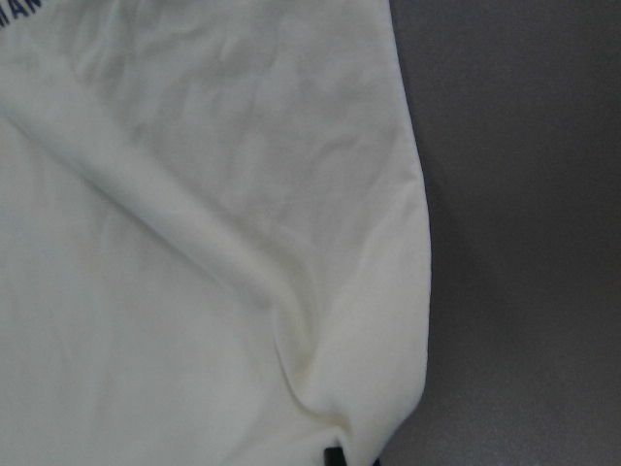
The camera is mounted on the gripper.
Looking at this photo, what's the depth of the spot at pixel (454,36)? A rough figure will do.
17 cm.
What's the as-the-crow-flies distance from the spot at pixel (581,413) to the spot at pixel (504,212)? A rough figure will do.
9 cm.
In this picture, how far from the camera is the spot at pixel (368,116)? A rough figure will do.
18 cm.
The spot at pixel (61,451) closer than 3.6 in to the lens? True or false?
False.
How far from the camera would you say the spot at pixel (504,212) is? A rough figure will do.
18 cm.
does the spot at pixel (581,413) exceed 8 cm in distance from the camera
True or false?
True.
